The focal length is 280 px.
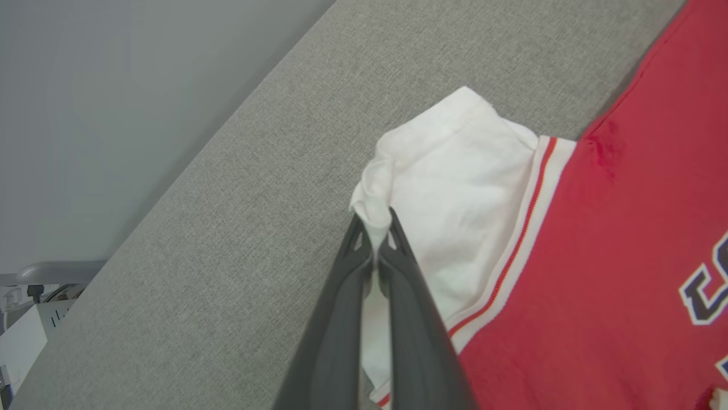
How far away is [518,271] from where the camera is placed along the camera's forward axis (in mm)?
140

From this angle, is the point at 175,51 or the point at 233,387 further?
the point at 175,51

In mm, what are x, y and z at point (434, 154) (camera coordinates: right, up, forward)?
(36, 21, 142)

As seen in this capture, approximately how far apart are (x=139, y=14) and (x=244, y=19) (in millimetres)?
123

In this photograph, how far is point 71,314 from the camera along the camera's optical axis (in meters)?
0.216

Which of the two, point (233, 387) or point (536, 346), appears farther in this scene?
point (233, 387)

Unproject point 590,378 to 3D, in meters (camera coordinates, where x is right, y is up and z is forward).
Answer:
(0.110, -0.089, 0.129)

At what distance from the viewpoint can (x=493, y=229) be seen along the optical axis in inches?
5.47

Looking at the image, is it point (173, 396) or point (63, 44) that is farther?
point (63, 44)

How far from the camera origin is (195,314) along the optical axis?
17.9 cm

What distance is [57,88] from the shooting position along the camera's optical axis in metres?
0.275

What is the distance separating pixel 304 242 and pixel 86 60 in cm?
32.7

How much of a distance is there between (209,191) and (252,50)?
0.965 ft

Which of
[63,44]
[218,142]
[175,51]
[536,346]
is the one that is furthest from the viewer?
[175,51]

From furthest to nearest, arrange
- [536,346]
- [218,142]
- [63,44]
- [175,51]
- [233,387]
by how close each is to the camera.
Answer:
1. [175,51]
2. [63,44]
3. [218,142]
4. [233,387]
5. [536,346]

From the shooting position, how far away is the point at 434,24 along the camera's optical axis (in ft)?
0.627

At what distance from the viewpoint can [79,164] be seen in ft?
1.127

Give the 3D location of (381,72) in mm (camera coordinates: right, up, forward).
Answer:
(12, 85, 190)

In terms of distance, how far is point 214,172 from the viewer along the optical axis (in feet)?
0.684

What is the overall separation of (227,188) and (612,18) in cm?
27.5

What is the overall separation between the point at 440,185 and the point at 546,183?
5.5 cm

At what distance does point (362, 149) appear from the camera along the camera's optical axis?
179mm

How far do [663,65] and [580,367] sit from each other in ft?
0.557
